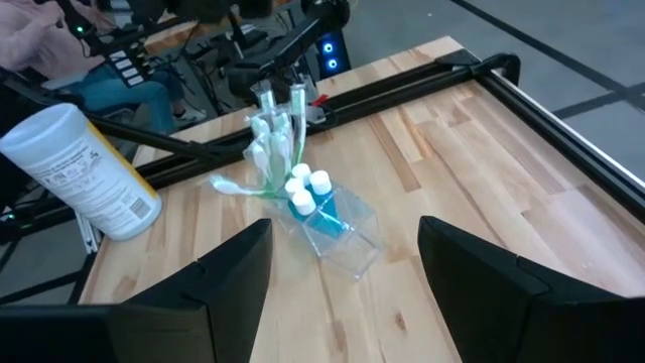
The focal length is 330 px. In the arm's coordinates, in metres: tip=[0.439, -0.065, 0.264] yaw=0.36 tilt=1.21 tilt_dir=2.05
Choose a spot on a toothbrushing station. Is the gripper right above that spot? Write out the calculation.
Toothbrushing station: at (338, 231)
Spot straight below the gripper: below the image
Gap right in the image ≈ -0.066 m
Gap up in the image ≈ 0.201 m
Image right, in the arm's axes = (cos(yaw), sin(yaw)) = (cos(0.36), sin(0.36)) = (0.936, 0.352)
Image up, in the arm's axes = (-sin(yaw), cos(yaw)) = (-0.352, 0.936)
Move = gap right * image right + gap up * image up = -0.066 * (0.936, 0.352) + 0.201 * (-0.352, 0.936) = (-0.133, 0.165) m
Target = tip + move = (0.439, -0.065) + (-0.133, 0.165) = (0.306, 0.100) m
Distance to move = sqrt((-0.133)^2 + 0.165^2) = 0.212 m
Lined up (within 0.02 m)? 0.212 >= 0.02, so no
